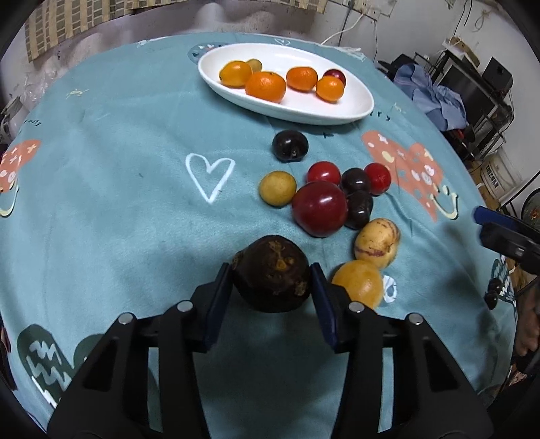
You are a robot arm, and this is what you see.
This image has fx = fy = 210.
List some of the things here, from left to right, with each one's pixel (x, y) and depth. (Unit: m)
small yellow-brown fruit: [256, 66], 0.246 m
orange tangerine: [270, 86], 0.192 m
small yellow-brown fruit: [278, 188], 0.147 m
orange tangerine: [303, 79], 0.233 m
red cherry tomato: [326, 171], 0.163 m
orange tangerine: [329, 88], 0.232 m
white oval plate: [356, 103], 0.255 m
small yellow-brown fruit: [362, 281], 0.117 m
small yellow-brown fruit: [377, 243], 0.131 m
red cherry tomato: [379, 177], 0.174 m

